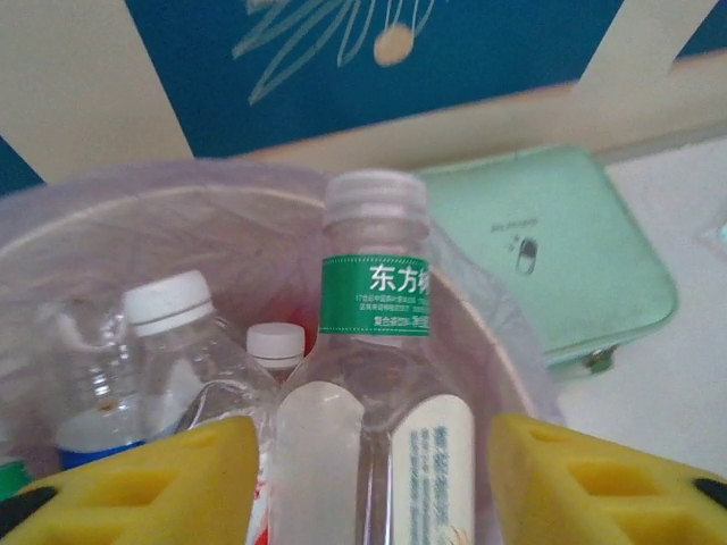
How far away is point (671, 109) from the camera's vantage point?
592 millimetres

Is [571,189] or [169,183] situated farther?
[571,189]

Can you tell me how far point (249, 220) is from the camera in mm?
215

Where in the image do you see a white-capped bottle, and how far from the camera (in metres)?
[170,328], 0.189 metres

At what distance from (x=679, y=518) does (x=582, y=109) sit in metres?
0.572

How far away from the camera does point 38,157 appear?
1.165ft

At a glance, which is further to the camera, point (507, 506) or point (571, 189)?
point (571, 189)

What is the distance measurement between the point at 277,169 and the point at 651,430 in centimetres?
46.3

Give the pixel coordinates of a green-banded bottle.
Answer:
(375, 341)

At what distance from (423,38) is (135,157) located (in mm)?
268

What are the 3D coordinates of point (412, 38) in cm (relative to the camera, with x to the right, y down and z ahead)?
(4.1, -19.6, 37.3)

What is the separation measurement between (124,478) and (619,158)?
0.700 metres

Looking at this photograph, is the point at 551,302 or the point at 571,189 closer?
the point at 551,302

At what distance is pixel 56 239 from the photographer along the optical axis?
19.1 cm

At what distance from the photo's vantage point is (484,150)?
1.775 feet

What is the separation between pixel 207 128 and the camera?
1.265 feet

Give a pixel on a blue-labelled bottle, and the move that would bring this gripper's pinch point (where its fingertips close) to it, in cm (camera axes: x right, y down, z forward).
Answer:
(95, 437), offset (-12.0, 3.8, 10.1)

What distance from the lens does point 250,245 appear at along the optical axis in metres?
0.233

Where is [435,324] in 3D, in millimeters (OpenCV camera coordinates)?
(30, 22, 187)

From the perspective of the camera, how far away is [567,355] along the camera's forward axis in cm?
39.1
